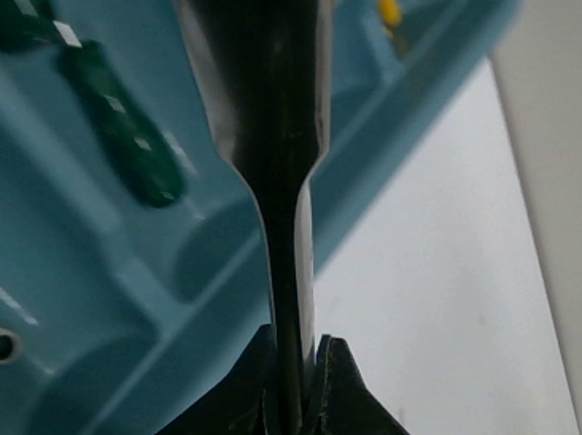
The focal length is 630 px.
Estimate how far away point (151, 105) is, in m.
0.352
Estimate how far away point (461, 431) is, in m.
0.734
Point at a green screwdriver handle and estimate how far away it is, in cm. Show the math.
Location: (135, 148)
Opposite edges: (65, 46), (173, 202)
Span in pixels = √((173 − 65)² + (202 − 46)²) = 190 px
True span ≈ 9.6 cm
Depth = focal length × true span ÷ span in pixels = 630 × 9.6 ÷ 190 = 31.8 cm
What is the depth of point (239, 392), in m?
0.098
